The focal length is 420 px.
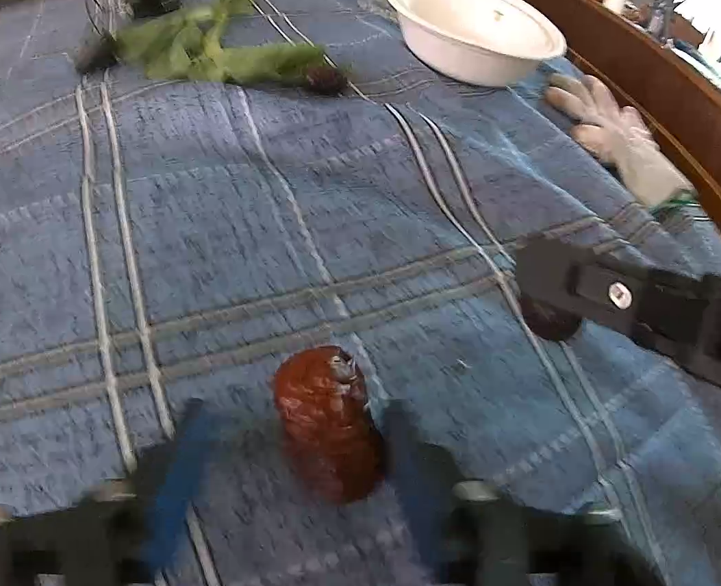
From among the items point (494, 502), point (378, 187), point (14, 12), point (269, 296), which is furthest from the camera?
point (14, 12)

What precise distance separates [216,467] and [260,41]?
0.972 ft

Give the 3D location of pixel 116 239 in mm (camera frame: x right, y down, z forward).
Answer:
(-94, -21, 143)

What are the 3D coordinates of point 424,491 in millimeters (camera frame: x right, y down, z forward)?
(14, 39, 76)

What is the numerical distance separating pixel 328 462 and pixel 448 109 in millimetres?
220

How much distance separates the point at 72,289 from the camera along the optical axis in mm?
128

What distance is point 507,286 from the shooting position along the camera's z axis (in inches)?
6.90

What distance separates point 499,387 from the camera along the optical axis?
0.480 ft

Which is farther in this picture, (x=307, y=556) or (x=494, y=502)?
(x=307, y=556)

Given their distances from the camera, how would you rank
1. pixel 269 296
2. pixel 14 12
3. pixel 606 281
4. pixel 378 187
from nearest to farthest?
1. pixel 606 281
2. pixel 269 296
3. pixel 378 187
4. pixel 14 12

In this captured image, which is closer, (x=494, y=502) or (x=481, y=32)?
(x=494, y=502)

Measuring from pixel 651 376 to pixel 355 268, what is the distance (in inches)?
6.05

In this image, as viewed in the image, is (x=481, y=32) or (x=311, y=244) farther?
(x=481, y=32)

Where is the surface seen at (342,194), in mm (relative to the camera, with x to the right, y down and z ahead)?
(-8, -43, 182)

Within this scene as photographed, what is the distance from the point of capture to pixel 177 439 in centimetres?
9.3

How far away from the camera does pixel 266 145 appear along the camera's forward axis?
0.191 metres

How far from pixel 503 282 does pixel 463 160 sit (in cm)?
6.5

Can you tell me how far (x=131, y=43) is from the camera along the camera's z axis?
22.8cm

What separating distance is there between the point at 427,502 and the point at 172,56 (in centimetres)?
28.2

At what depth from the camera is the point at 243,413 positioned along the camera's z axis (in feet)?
0.399

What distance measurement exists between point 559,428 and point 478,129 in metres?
0.173

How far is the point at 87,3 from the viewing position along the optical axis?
0.306m

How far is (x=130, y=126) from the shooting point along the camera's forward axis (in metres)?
0.180
